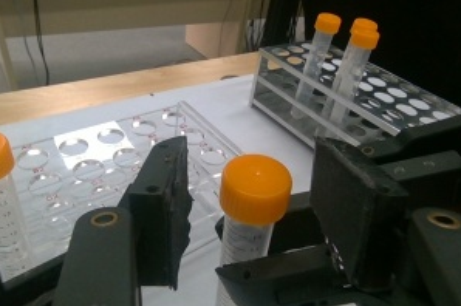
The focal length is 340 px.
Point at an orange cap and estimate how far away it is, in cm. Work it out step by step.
Location: (256, 178)
Endpoints: (222, 183), (288, 195)
Span in the image = sqrt((288 - 222)^2 + (195 - 183)^2) = 67 px
Actual span ≈ 1.9 cm
Distance = focal length * actual span / span in the image = 340 * 1.9 / 67 = 9.6 cm
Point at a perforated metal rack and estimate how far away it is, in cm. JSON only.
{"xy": [393, 105], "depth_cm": 29.9}
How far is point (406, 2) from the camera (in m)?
1.06
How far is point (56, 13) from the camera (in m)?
1.33
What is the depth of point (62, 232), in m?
0.16
